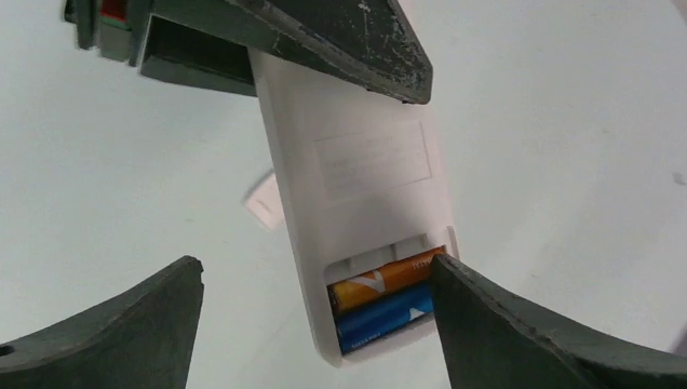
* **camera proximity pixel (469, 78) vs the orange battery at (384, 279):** the orange battery at (384, 279)
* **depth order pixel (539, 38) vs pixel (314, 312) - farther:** pixel (539, 38)
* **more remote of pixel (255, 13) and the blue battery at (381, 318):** the blue battery at (381, 318)
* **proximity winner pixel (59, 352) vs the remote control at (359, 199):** pixel (59, 352)
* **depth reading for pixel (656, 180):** 56.4 cm
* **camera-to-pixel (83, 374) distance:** 7.1 cm
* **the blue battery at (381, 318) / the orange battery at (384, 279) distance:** 1.2 cm
